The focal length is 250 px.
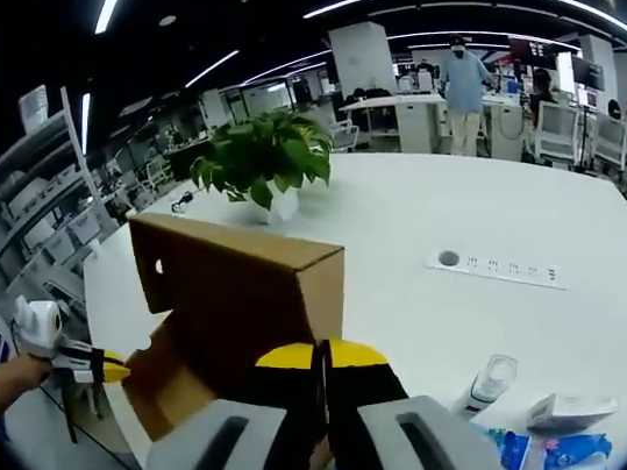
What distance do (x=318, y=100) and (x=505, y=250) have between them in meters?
5.998

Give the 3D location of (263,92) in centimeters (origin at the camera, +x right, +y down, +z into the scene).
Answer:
(-128.0, -357.1, 532.8)

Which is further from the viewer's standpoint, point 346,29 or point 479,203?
point 346,29

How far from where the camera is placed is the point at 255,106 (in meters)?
5.488

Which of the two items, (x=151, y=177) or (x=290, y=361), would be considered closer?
(x=290, y=361)

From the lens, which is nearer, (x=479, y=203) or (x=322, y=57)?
(x=479, y=203)

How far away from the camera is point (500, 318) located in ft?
0.866

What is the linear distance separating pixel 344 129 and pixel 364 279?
2527mm

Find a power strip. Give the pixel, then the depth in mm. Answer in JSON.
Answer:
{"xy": [494, 269], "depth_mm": 337}

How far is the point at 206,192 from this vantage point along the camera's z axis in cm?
114.6

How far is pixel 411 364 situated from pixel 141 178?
605.1 centimetres

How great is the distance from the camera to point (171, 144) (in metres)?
5.145

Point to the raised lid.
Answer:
[239,283]

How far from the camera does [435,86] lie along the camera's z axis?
12.642 ft

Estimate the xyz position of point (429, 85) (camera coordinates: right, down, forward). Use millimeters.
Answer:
(2314, -3013, 3853)

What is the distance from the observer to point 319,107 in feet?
16.914

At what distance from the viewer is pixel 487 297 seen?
0.990 ft

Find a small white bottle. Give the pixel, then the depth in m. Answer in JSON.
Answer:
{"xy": [484, 383], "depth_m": 0.134}

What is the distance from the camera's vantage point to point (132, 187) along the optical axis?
4262mm

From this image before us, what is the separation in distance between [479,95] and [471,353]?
8.274 feet

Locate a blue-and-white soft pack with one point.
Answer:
(565, 453)

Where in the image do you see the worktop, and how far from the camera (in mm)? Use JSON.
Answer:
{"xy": [506, 319], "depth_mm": 257}
